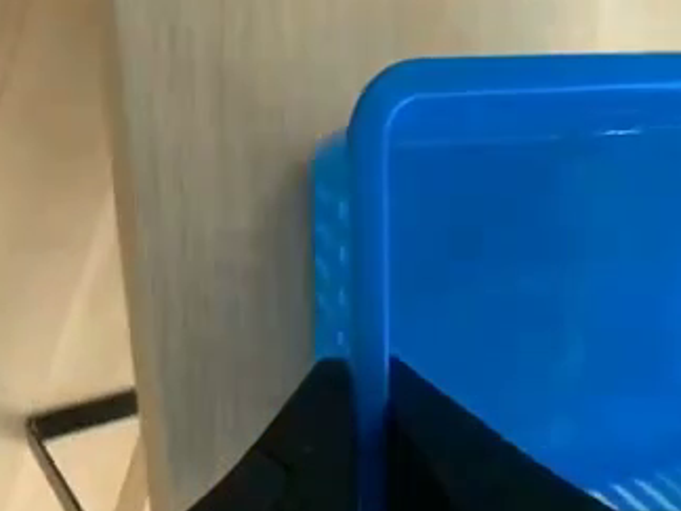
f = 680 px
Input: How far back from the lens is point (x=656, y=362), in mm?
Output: 177 mm
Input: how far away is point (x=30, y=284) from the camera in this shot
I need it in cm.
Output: 24.0 cm
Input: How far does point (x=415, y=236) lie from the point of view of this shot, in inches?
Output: 6.0 in
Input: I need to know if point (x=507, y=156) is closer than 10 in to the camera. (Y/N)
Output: Y
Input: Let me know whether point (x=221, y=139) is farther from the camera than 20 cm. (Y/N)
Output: N
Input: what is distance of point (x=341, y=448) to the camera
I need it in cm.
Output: 7.4 cm
